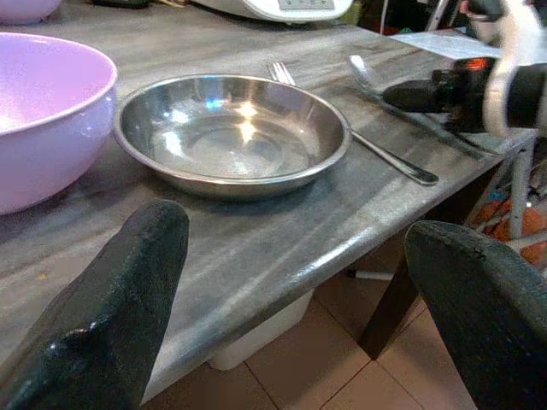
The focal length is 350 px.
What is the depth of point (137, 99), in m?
0.232
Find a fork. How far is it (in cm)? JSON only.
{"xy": [279, 73], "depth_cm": 39.6}
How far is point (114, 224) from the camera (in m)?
0.186
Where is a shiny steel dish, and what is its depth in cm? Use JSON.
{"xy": [228, 137], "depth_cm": 25.9}
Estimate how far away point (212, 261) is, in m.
0.175
